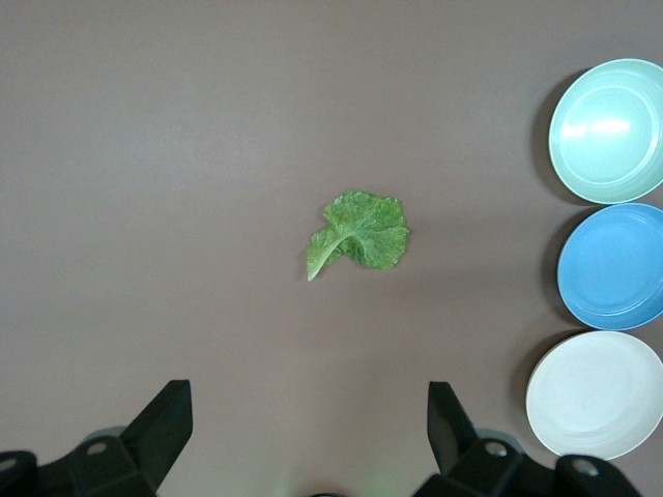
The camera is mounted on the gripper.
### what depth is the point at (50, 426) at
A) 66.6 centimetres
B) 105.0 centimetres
A

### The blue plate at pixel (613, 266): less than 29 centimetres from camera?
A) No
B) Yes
A

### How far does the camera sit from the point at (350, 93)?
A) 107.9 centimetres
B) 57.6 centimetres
B

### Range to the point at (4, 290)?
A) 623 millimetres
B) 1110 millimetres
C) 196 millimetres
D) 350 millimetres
A

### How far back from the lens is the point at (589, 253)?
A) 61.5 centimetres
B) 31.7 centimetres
A

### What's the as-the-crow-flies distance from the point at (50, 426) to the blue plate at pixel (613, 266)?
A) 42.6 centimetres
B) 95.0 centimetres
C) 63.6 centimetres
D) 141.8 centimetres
B

